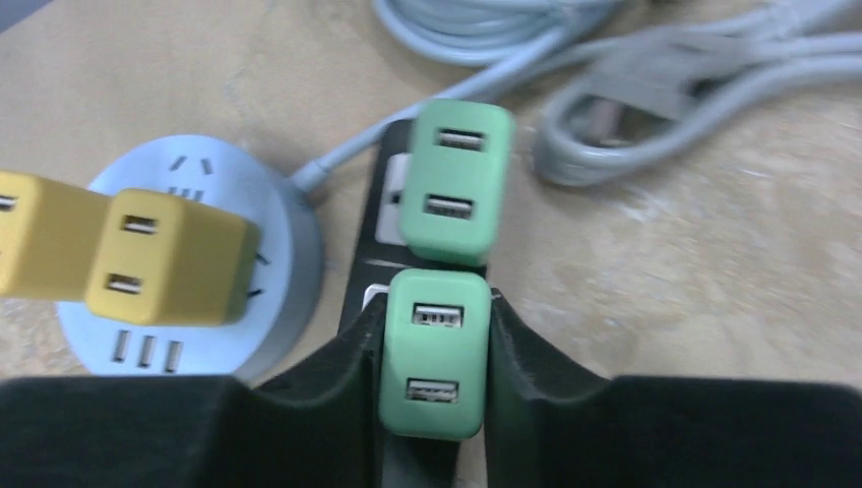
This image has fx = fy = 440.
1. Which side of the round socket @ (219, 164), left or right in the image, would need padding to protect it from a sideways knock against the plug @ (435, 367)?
right
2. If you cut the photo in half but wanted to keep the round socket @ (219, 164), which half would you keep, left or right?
left
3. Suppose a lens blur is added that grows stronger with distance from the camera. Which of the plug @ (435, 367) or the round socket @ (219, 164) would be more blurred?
the round socket
